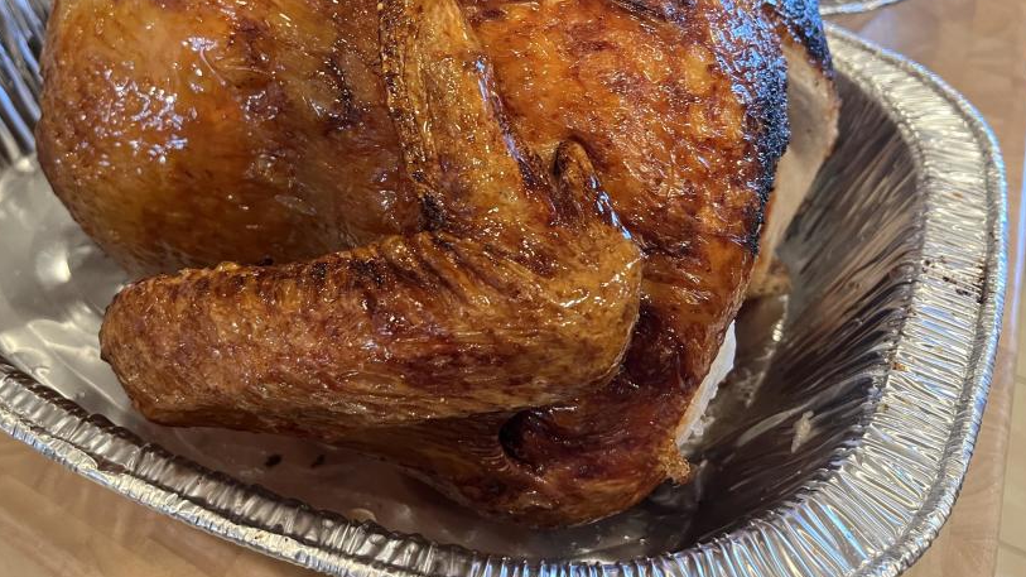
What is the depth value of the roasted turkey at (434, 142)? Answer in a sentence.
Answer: Measured from the camera, the roasted turkey at (434, 142) is 0.510 metres away.
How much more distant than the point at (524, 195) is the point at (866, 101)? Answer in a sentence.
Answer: The point at (866, 101) is more remote from the camera than the point at (524, 195) by 0.161 metres.
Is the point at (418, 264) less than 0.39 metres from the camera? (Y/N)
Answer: N
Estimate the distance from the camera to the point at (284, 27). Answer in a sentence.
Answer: The point at (284, 27) is at a depth of 0.567 metres.
